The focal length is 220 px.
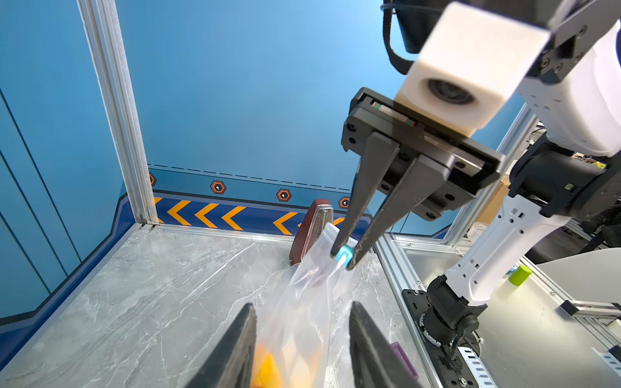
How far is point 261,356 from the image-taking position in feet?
0.278

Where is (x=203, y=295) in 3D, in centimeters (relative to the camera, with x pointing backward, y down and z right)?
(-48.2, 21.9, -22.3)

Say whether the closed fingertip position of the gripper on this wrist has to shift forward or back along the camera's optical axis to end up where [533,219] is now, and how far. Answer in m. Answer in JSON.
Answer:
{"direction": "forward", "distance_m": 0.230}

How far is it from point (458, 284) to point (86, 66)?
0.839 m

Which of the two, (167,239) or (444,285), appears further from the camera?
(167,239)

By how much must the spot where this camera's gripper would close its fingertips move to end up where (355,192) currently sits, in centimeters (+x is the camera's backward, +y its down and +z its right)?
(-4.9, -4.9, 3.4)

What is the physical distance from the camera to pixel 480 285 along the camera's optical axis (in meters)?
0.386

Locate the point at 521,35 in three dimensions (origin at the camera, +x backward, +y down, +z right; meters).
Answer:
(-0.064, -0.043, 0.065)

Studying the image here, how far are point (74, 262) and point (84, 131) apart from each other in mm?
261

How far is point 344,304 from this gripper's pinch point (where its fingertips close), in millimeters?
485

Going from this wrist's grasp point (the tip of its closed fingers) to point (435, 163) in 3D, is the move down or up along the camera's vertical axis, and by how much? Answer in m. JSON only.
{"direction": "up", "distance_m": 0.065}

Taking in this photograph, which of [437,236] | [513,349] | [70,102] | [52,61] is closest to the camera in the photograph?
[52,61]

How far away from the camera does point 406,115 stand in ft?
0.483

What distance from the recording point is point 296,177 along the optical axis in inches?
25.37

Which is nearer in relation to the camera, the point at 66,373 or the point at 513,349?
the point at 66,373

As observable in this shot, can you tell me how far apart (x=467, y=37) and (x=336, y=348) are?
50.7cm

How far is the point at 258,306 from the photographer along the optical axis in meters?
0.482

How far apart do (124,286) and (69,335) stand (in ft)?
0.330

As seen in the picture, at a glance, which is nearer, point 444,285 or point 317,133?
point 444,285

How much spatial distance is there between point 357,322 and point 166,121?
634 mm

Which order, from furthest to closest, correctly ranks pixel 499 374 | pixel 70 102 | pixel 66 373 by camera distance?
pixel 499 374 > pixel 70 102 > pixel 66 373

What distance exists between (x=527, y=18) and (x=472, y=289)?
0.458 metres

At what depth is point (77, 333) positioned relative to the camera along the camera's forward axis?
386mm

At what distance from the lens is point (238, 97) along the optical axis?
0.532 meters

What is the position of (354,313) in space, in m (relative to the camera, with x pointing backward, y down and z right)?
(-0.088, 0.047, 0.021)

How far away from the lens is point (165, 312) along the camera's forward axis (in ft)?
1.445

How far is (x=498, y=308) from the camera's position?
23.28 inches
